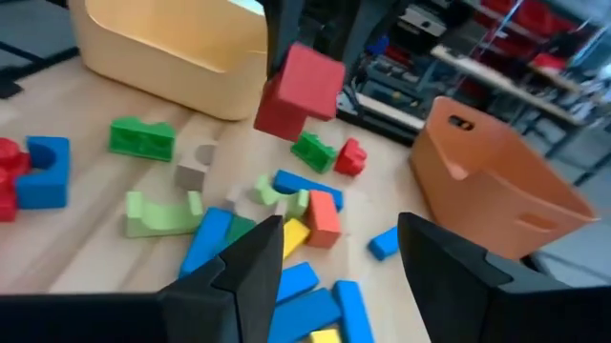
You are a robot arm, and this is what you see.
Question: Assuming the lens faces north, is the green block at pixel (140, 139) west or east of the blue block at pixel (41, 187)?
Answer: East.

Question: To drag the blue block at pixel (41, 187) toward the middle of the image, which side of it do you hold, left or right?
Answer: Right.

